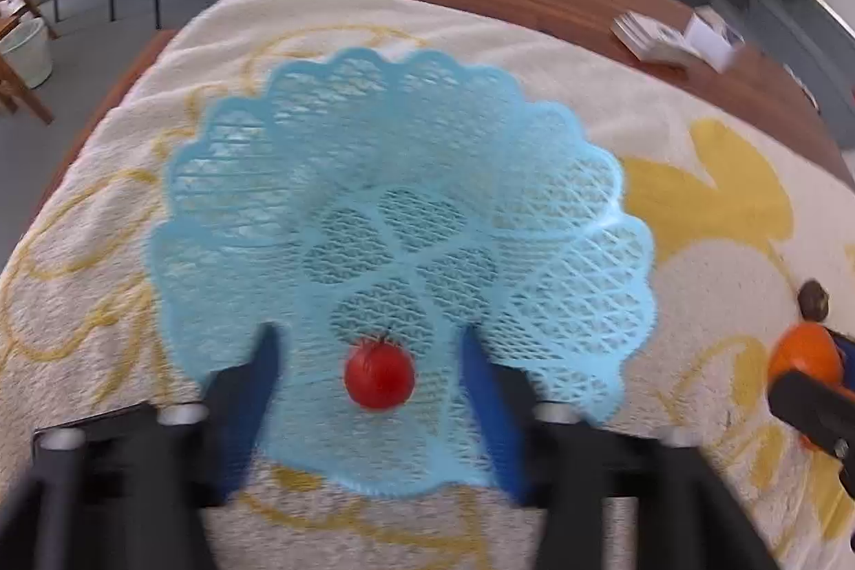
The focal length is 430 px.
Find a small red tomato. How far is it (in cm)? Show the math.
Pixel: (380, 374)
Endpoints: (344, 373), (414, 373)
Size in the image = 414 - 344 = 70 px
Real size ~ 2.7 cm
Depth = focal length * real size / size in the image = 430 * 2.7 / 70 = 16.6 cm
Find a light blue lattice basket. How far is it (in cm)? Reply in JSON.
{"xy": [407, 200], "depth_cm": 22.7}
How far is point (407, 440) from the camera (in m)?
0.14
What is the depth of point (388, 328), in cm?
18.8
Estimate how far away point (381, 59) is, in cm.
22.4
